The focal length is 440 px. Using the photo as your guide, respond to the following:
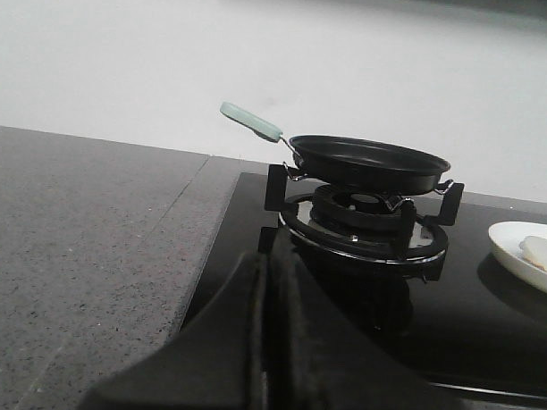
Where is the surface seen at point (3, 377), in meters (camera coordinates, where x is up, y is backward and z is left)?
(-0.088, -0.229, 0.138)

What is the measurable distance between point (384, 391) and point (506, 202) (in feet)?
2.525

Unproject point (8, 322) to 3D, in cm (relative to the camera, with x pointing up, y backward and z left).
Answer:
(-7.0, -27.0, 16.0)

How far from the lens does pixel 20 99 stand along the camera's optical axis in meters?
0.724

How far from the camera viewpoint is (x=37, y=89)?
0.717 metres

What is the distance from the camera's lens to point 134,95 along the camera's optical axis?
2.357 ft

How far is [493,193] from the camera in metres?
0.763

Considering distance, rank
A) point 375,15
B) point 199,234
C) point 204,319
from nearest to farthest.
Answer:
point 204,319 < point 199,234 < point 375,15

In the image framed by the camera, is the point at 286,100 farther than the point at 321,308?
Yes

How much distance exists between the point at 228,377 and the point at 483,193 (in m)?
0.795

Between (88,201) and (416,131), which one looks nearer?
(88,201)

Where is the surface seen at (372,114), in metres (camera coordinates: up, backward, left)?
(0.149, -0.720, -0.163)

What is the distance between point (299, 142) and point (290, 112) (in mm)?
244

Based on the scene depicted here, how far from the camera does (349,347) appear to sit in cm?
7.4

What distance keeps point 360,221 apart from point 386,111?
349 mm

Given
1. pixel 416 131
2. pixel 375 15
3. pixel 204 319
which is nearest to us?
pixel 204 319

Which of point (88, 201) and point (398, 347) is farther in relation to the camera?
point (88, 201)

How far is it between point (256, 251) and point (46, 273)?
17.0 cm

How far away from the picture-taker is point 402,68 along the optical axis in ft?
2.275

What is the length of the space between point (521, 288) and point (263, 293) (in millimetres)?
381

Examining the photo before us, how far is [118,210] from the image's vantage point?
0.463 m

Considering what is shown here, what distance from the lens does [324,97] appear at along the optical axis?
0.713 m

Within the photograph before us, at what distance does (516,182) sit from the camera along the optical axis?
755 millimetres
